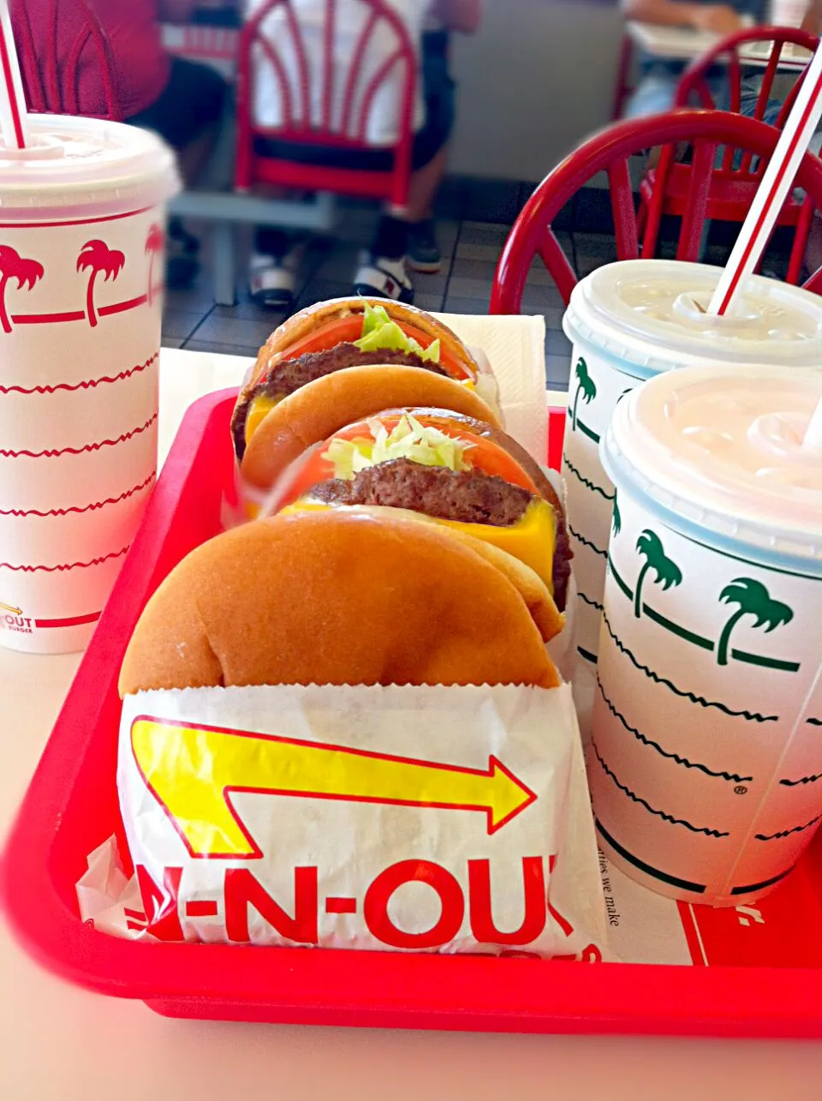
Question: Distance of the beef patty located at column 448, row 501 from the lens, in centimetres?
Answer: 40.0cm from the camera.

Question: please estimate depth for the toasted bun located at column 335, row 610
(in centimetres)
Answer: Approximately 34.6cm.

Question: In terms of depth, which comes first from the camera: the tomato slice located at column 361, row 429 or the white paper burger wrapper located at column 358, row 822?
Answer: That's the white paper burger wrapper.

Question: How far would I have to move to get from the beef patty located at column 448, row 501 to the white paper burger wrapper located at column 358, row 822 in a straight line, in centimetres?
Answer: Roughly 10.5cm in a straight line.

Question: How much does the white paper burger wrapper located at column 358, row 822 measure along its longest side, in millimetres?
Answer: I'd guess 119mm.

